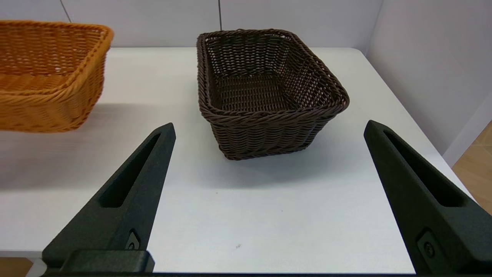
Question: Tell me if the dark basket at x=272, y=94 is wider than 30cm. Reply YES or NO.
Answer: NO.

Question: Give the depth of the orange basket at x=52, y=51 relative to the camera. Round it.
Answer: 43cm or so.

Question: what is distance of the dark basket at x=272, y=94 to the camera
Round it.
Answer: Its depth is about 49cm.

